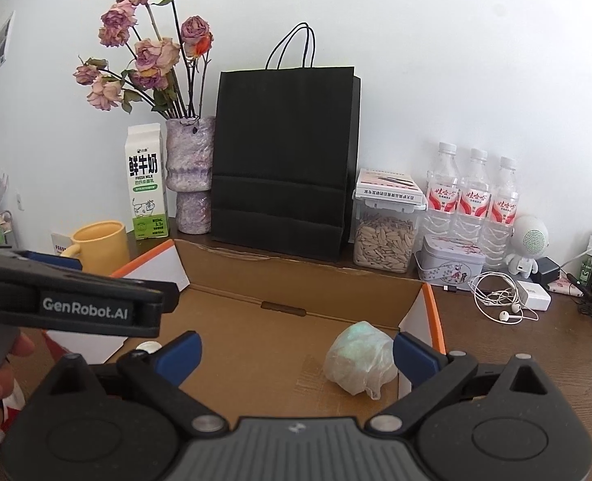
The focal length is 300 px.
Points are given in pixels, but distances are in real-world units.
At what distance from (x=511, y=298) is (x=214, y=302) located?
0.460 metres

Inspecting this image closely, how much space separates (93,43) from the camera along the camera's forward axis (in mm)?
663

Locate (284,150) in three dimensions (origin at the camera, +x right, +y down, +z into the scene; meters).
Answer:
(-0.019, -0.151, 0.495)

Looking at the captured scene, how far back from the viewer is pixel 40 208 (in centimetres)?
100.7

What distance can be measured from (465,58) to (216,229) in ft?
1.959

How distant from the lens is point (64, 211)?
0.936 m

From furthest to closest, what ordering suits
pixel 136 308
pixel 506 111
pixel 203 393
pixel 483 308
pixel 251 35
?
pixel 251 35 > pixel 506 111 > pixel 483 308 > pixel 203 393 > pixel 136 308

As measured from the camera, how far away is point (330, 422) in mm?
54

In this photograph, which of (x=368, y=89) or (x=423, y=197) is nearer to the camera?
(x=423, y=197)

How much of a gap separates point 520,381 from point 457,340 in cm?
29.8

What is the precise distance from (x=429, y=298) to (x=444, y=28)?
1.684ft

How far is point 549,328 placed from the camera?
33.2 centimetres

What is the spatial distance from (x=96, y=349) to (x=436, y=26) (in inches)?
28.60

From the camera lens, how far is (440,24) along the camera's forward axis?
0.424 metres

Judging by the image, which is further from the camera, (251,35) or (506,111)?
(251,35)

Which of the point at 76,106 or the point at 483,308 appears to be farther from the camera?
the point at 76,106

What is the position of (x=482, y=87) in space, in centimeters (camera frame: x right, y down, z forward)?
(34.7, -29.6, 44.1)

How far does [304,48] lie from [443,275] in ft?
1.614

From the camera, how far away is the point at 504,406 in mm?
50

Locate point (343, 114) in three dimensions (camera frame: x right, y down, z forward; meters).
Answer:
(0.073, -0.195, 0.437)

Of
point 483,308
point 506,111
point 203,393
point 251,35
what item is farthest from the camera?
point 251,35

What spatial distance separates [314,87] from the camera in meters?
0.445

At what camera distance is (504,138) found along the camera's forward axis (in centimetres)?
45.5
